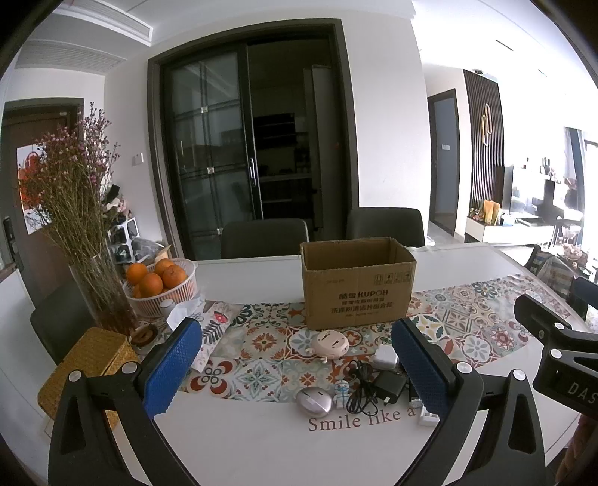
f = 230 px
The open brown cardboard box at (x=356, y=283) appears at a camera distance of 43.0 centimeters.
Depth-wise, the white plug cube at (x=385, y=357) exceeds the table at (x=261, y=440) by 9.9 centimeters.
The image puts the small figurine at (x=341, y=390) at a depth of 31.6 centimeters.
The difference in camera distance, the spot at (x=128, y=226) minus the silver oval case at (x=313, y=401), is 126.7 centimeters.
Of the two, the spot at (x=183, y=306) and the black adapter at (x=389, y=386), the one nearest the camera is the black adapter at (x=389, y=386).
